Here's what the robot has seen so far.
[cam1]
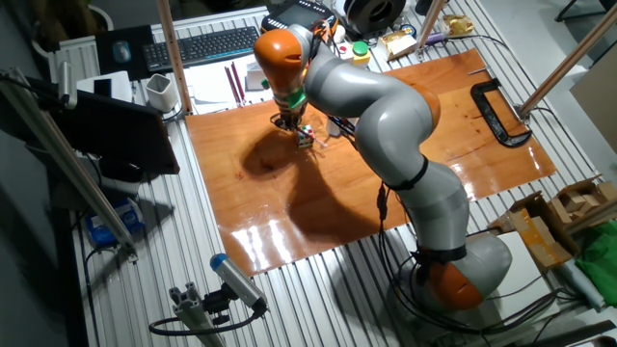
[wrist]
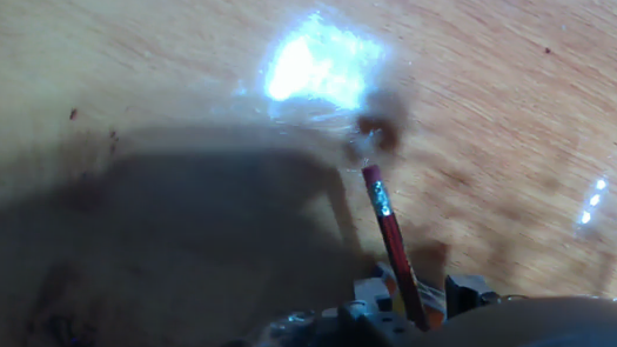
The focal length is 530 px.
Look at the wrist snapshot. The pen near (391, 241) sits 21.1cm from the camera.
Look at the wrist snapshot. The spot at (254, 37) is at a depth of 25.4cm.
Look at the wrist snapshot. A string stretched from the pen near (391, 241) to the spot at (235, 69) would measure 11.1cm.
